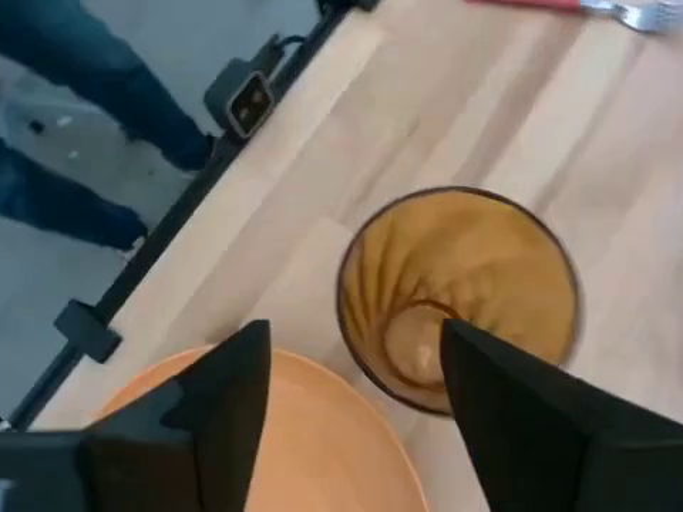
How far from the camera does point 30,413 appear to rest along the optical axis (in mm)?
343

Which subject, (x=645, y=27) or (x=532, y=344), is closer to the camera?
(x=532, y=344)

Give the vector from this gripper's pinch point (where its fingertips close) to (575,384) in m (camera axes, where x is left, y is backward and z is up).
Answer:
(-0.034, 0.035, -0.001)

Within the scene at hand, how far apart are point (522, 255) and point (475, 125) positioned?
222 mm

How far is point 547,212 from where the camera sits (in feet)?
1.151

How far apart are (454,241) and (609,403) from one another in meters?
0.137

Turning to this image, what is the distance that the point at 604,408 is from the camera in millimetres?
66

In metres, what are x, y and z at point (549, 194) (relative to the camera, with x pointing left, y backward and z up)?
(-0.155, -0.355, 0.046)

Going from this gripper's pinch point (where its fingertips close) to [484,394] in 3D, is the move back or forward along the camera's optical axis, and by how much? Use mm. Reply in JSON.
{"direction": "back", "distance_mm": 24}

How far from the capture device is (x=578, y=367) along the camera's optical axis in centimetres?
31.4

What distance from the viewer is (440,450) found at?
1.004 ft

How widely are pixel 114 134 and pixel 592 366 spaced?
56.97 inches

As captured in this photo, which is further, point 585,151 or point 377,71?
point 377,71

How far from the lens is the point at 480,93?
391 millimetres

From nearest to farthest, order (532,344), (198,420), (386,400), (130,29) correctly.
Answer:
(198,420) < (532,344) < (386,400) < (130,29)

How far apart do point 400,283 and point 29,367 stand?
1405 millimetres

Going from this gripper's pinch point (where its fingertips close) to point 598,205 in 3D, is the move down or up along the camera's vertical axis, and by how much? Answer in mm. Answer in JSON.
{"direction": "up", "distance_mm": 56}

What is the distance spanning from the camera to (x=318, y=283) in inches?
13.90

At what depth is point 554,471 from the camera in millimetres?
66

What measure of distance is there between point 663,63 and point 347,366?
34.2cm

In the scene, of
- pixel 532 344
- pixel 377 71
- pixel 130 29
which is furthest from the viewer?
pixel 130 29

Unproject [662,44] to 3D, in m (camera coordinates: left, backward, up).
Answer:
(-0.255, -0.385, 0.169)

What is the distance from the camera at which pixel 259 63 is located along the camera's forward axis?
378mm

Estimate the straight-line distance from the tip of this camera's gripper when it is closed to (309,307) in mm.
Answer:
241

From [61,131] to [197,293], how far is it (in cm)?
137.0

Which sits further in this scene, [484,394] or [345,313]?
[345,313]

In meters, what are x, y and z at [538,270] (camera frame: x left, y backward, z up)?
(-0.077, -0.185, -0.006)
